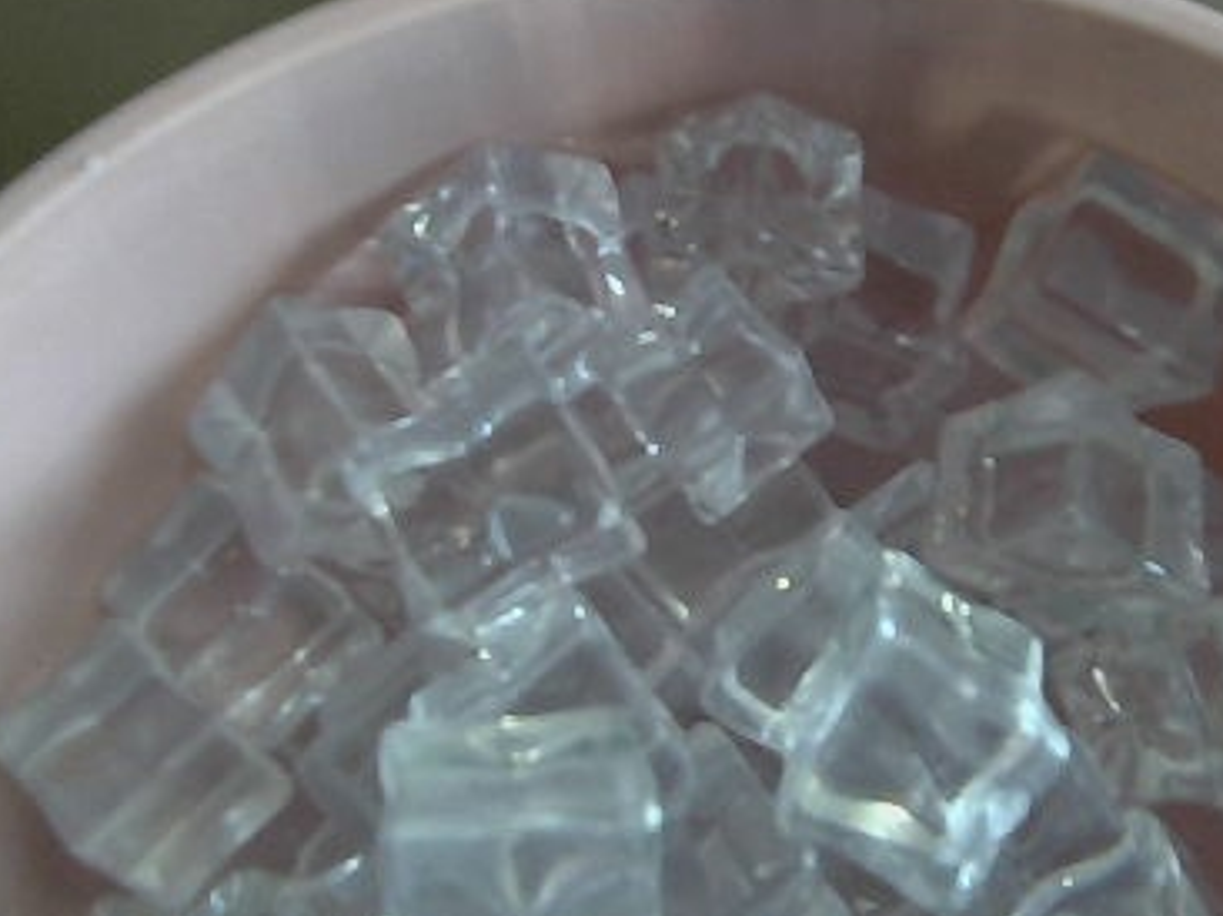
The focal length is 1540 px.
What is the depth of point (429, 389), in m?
0.172
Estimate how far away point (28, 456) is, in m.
0.161
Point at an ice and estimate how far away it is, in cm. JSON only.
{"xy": [522, 820], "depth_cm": 16.6}
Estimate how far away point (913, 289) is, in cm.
17.9
